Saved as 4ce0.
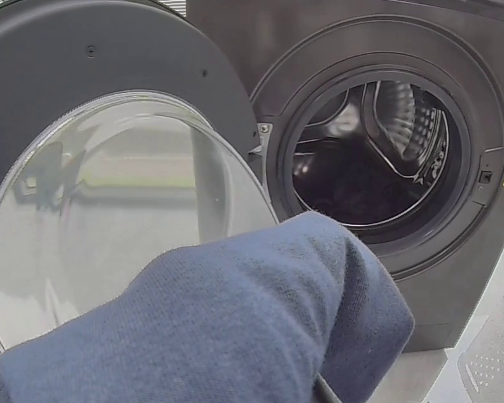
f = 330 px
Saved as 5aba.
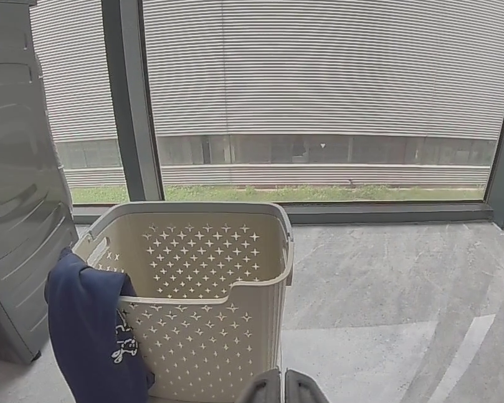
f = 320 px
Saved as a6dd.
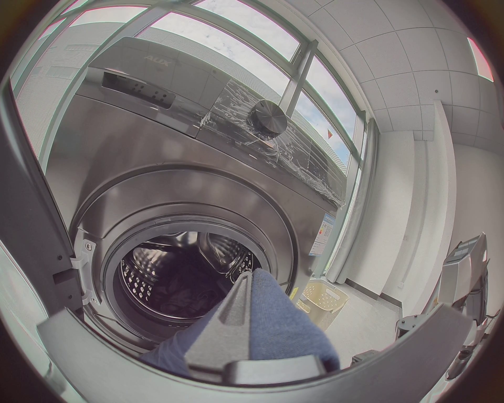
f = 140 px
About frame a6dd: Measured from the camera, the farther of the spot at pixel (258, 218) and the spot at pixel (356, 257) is the spot at pixel (356, 257).
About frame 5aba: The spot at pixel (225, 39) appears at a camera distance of 105 cm.
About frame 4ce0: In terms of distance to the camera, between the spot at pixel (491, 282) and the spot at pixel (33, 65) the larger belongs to the spot at pixel (491, 282).
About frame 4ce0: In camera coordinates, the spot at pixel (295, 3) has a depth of 38 cm.
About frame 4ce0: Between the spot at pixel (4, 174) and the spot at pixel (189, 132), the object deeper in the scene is the spot at pixel (189, 132).
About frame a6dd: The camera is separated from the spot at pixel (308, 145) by 24 cm.
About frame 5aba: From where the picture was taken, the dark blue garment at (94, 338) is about 44 cm away.
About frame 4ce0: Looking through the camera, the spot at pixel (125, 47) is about 23 cm away.
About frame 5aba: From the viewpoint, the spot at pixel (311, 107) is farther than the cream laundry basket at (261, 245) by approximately 46 cm.
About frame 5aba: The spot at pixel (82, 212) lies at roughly 135 cm from the camera.
